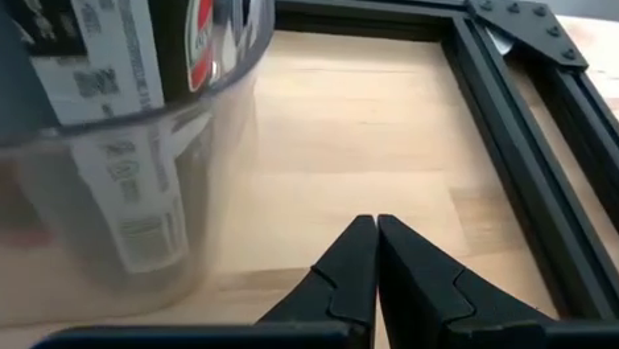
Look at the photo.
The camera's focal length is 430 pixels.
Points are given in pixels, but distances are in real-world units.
> What's the spatial distance between the spot at 412,308 and the spot at 615,198?
My estimate is 18.2 cm.
> Length of the straight line joining the spot at 454,164 and the spot at 459,134?
Looks like 2.2 cm.
> Given 10 cm, is the spot at 293,113 nearer the camera than that? Reply YES or NO.
NO.
> I'd like the distance from the camera to the spot at 615,198.
Around 19.9 cm.
